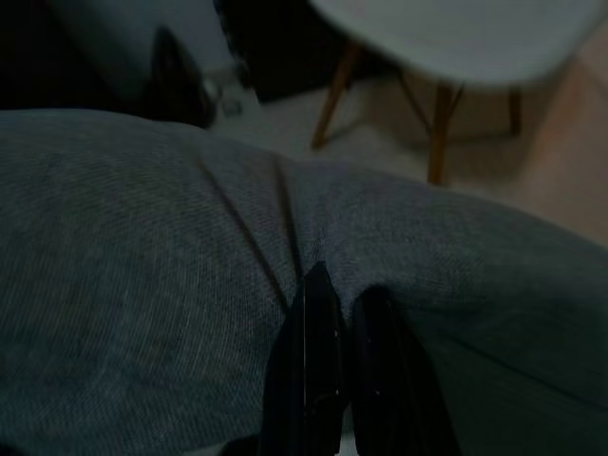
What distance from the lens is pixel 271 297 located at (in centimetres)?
9.9

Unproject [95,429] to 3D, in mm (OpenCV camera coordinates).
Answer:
(-46, 46, 85)

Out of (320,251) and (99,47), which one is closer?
(320,251)

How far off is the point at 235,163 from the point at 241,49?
2.601ft

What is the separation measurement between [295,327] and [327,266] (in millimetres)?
22

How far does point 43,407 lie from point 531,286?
4.61 inches

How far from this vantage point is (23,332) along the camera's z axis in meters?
0.08

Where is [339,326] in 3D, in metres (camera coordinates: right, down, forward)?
(0.008, 0.022, 0.082)

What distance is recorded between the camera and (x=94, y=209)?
9.6 cm

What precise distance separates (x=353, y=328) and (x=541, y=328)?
55 mm

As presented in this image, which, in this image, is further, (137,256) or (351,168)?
(351,168)

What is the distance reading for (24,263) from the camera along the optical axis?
0.09 metres

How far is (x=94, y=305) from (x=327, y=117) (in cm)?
70.8

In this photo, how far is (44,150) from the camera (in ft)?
0.37

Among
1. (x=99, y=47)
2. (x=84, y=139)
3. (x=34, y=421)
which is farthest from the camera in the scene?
(x=99, y=47)

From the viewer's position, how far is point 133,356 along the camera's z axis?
84 mm

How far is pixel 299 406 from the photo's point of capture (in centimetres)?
6.6

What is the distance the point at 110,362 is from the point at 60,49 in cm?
96.6

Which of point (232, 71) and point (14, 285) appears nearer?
point (14, 285)

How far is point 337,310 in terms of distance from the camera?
0.278ft

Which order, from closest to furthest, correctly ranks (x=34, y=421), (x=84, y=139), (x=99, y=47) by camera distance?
(x=34, y=421)
(x=84, y=139)
(x=99, y=47)

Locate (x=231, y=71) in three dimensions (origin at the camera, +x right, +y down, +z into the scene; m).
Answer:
(-0.181, -0.378, 0.965)

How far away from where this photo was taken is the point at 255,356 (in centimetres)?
9.3
